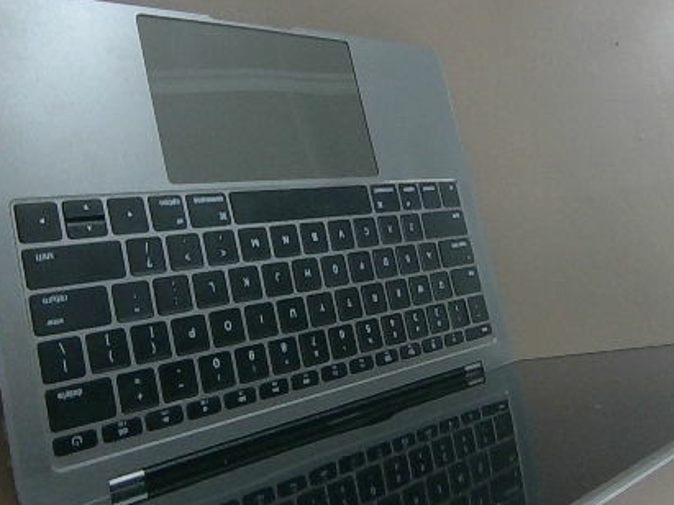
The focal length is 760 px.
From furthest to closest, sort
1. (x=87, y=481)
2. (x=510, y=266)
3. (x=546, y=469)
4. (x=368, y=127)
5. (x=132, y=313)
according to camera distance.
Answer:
(x=510, y=266) > (x=368, y=127) > (x=132, y=313) > (x=87, y=481) > (x=546, y=469)

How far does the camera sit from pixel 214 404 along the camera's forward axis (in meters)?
0.346

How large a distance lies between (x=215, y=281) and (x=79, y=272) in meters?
0.063

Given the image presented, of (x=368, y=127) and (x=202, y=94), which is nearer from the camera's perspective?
(x=202, y=94)

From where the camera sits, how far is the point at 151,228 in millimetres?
346

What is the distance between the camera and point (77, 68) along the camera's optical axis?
0.341 m

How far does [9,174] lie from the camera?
313 mm

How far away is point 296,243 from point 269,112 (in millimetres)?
72

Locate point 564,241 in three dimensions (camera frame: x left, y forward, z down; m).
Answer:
(-0.173, 0.571, -0.008)

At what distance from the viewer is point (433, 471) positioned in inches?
8.42

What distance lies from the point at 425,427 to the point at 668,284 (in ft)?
1.335

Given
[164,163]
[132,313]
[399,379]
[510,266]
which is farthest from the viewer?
[510,266]

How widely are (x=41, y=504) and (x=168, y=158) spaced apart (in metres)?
0.155

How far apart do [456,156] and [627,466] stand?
12.88 inches

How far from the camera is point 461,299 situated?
46.7 centimetres

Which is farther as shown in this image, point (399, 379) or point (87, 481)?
point (399, 379)

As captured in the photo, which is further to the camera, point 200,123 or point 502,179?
point 502,179

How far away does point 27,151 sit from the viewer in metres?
0.319

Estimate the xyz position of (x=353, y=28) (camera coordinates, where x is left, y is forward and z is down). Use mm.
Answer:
(-10, 475, -141)

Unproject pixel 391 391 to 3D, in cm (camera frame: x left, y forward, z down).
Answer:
(-2.9, 41.6, 7.5)

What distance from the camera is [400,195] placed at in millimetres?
453

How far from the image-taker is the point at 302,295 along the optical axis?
391mm

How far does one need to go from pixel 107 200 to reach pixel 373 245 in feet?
0.500
